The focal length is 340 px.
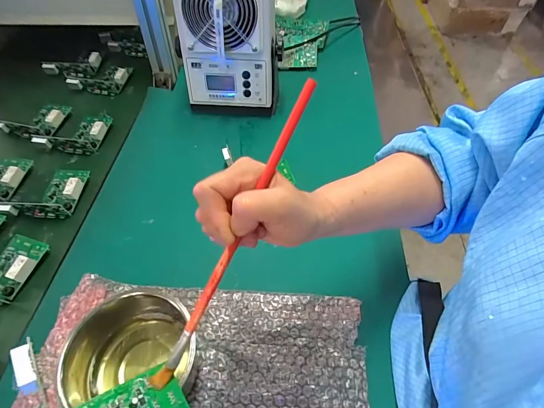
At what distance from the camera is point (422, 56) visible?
2238 mm

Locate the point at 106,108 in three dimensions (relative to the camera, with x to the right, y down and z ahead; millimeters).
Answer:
(-325, -188, 664)

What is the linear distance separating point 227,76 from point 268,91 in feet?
0.245

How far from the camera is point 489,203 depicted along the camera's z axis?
24.0cm

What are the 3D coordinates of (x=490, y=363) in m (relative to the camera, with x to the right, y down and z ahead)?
(0.128, 0.093, 0.197)

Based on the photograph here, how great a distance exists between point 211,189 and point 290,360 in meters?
0.229

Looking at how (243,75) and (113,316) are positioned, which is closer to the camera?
(113,316)

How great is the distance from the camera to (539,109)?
0.247m

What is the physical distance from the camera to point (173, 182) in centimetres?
58.7

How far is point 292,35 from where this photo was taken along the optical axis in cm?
76.7

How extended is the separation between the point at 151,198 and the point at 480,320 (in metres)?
0.492

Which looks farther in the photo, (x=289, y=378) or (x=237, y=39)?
(x=237, y=39)

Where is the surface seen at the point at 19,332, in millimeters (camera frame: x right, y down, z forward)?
(-295, 150, 394)

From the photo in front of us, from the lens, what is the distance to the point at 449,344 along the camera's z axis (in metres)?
0.242

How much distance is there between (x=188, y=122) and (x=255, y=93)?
0.488ft

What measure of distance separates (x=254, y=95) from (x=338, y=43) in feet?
1.147

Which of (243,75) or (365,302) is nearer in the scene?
(365,302)

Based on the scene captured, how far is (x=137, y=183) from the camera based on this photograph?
57.0 cm

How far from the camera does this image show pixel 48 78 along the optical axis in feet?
2.355

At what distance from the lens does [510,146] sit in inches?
10.27

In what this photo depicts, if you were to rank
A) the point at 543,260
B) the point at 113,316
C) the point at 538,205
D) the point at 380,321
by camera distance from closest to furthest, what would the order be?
the point at 543,260 → the point at 538,205 → the point at 113,316 → the point at 380,321

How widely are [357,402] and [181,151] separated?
0.477 metres

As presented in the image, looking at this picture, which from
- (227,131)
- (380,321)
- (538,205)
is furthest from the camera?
(227,131)
